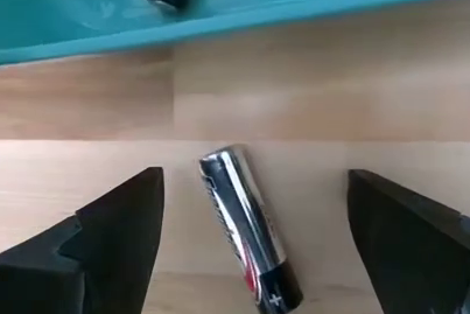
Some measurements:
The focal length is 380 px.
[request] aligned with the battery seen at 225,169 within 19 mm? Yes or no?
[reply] yes
